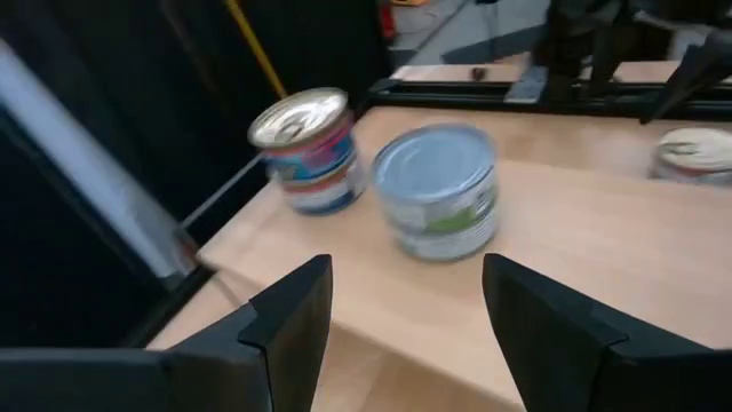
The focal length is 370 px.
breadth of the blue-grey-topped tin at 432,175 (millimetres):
79
